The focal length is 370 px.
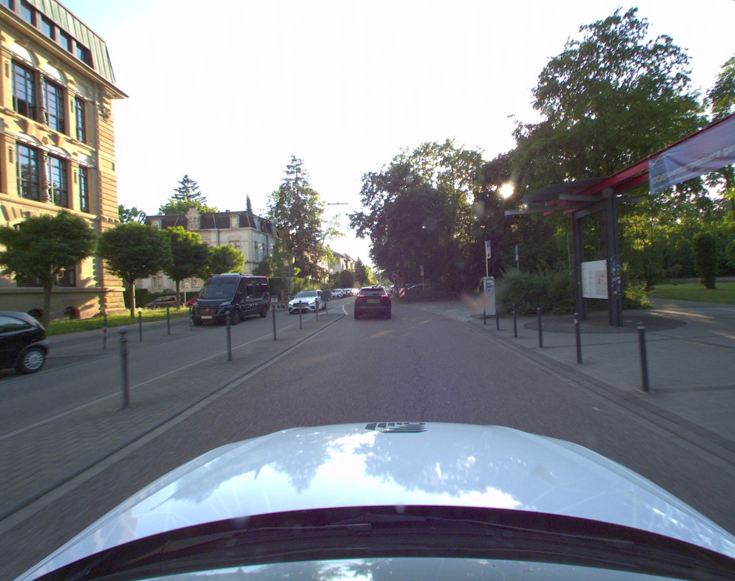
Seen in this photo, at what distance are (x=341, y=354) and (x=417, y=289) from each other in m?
25.2

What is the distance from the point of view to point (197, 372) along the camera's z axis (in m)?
6.96

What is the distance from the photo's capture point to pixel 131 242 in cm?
2154

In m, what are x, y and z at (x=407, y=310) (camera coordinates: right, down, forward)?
(2.78, 1.27, 24.00)

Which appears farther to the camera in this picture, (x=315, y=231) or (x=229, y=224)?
(x=315, y=231)

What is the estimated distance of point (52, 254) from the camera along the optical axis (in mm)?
16547

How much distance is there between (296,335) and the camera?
11.7 meters

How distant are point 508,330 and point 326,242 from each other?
62.5 meters

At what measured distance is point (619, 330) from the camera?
31.5 ft

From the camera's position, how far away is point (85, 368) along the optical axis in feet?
29.1

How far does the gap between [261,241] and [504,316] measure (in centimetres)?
4757

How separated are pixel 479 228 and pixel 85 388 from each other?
2567 centimetres

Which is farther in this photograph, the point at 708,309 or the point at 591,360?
the point at 708,309

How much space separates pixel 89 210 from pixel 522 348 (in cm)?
2934

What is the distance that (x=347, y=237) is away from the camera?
71.8m

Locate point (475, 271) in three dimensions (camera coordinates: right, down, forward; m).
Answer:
(9.60, -1.64, 31.41)

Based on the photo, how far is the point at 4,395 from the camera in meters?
6.70

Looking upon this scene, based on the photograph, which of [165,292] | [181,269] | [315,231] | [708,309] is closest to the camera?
[708,309]

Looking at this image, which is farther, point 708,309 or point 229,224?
point 229,224

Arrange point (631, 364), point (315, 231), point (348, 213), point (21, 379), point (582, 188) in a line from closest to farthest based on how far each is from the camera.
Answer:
point (631, 364)
point (21, 379)
point (582, 188)
point (348, 213)
point (315, 231)

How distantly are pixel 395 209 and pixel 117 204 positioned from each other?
68.2ft

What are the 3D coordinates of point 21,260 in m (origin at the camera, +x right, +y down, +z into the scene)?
(-14.49, -1.29, 16.40)

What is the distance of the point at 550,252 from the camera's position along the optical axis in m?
21.3
